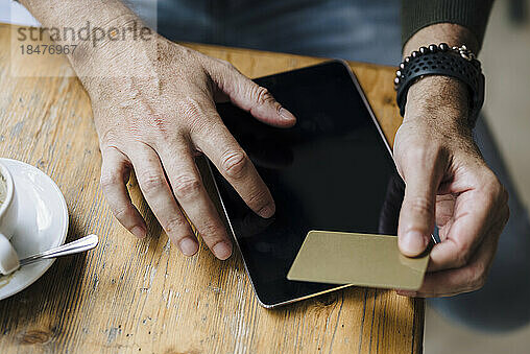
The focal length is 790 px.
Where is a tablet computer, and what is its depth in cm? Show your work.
Position in the image: (310, 175)
Edge pixels: (268, 307), (343, 63)
Apparent size = sqrt((343 - 268)^2 + (307 - 63)^2) = 255 px
Real size: about 20.1 cm
Depth = focal length * real size / apparent size = 790 * 20.1 / 255 = 62.3 cm
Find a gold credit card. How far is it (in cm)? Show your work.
Position in the image: (357, 261)
Edge pixels: (296, 256), (425, 268)
Apparent size = sqrt((425 - 296)^2 + (268 - 256)^2) = 130 px
Real size: about 8.5 cm
Depth = focal length * real size / apparent size = 790 * 8.5 / 130 = 51.7 cm
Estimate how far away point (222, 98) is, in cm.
65.5
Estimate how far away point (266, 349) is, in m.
0.54
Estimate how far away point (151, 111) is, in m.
0.61
